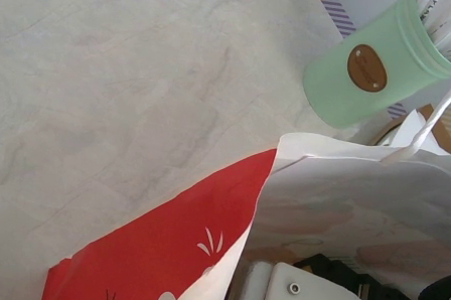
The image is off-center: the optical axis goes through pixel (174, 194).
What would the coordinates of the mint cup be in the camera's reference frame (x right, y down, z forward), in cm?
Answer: 23.8, -14.9, 43.4
